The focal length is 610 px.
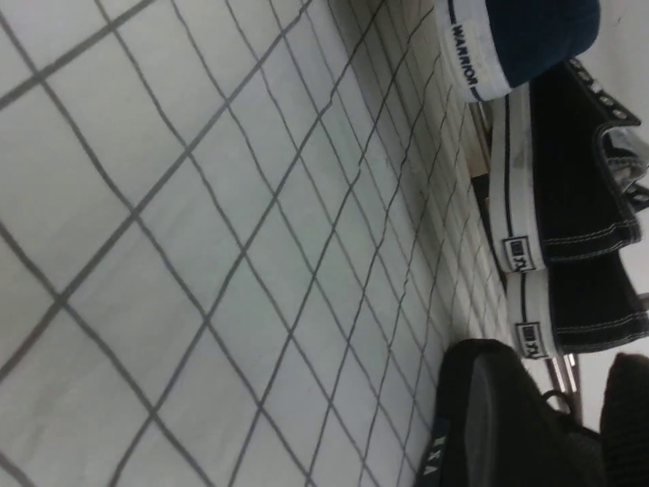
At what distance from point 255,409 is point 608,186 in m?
0.258

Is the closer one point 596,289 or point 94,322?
point 94,322

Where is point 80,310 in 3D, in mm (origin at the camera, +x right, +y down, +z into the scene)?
(-70, 19, 175)

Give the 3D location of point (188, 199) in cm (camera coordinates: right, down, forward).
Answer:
(-5.1, -1.7, 22.8)

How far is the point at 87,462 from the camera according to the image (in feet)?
0.551

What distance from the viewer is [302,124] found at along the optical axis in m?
0.328

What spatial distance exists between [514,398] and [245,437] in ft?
0.515

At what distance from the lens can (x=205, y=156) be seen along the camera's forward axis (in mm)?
243

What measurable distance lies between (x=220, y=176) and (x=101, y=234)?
7.1 cm

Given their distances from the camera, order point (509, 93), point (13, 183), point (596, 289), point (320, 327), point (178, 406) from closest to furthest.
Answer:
1. point (13, 183)
2. point (178, 406)
3. point (320, 327)
4. point (596, 289)
5. point (509, 93)

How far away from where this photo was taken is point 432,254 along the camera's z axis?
506 mm

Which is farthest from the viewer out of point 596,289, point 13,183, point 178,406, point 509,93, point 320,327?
point 509,93

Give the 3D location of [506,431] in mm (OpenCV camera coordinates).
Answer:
(27, 28, 91)

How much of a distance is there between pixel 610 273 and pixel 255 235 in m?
0.245

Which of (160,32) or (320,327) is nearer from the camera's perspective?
(160,32)

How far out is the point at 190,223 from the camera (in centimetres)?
22.6

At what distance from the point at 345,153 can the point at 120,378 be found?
0.228 meters

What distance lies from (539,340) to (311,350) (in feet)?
0.606

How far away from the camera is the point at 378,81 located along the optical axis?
0.458 meters

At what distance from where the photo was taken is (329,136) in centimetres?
35.8

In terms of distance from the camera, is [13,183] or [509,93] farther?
[509,93]

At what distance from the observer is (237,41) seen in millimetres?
283

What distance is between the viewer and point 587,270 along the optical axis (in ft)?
1.283
